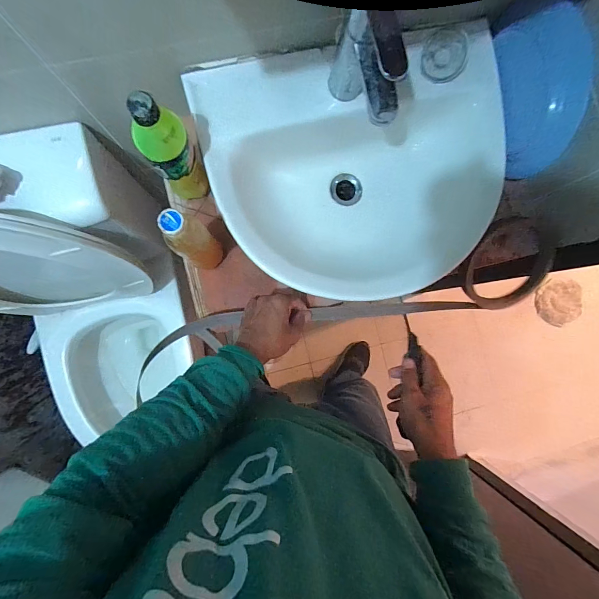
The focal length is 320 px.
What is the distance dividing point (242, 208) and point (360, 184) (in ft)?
0.805

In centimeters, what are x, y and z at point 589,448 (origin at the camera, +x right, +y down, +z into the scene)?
(113.8, 58.6, 126.8)

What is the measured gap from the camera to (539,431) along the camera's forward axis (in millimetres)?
1314

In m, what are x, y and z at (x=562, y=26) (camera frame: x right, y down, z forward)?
(0.352, -0.365, 0.433)

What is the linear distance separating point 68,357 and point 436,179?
96.5 cm

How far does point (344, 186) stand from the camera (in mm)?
618

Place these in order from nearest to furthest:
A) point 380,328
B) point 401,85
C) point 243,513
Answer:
point 243,513 < point 401,85 < point 380,328

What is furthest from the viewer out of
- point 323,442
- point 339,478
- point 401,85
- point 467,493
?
point 401,85

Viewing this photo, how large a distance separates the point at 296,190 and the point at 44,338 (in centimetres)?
76.3

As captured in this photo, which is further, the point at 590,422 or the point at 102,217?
the point at 590,422

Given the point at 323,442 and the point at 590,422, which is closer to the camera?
the point at 323,442

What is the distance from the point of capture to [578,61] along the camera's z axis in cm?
42.9

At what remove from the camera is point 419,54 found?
48.9 centimetres

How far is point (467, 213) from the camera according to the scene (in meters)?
0.542

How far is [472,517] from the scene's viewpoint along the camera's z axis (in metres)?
0.369

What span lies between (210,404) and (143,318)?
0.762 meters

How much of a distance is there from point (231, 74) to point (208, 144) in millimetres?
107

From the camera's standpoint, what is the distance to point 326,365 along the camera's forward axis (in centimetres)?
127.6

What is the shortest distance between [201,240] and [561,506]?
166.4 centimetres

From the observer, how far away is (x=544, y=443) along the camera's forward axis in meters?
1.302

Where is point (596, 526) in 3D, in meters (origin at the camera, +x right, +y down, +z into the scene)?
(1.066, 0.814, 1.160)

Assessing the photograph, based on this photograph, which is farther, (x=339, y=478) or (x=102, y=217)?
(x=102, y=217)

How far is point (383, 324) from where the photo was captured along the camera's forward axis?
130.1 cm
